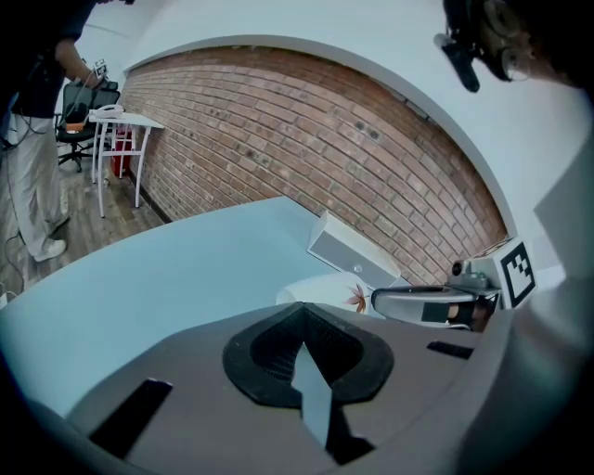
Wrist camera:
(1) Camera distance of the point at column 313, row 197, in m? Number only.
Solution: 0.602
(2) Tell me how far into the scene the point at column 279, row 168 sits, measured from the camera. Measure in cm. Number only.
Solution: 59.4
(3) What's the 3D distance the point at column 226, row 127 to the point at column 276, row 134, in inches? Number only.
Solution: 11.7
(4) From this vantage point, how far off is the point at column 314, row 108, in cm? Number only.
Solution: 47.2
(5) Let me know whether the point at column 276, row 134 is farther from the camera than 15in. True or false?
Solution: true
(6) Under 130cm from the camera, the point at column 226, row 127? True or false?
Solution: true
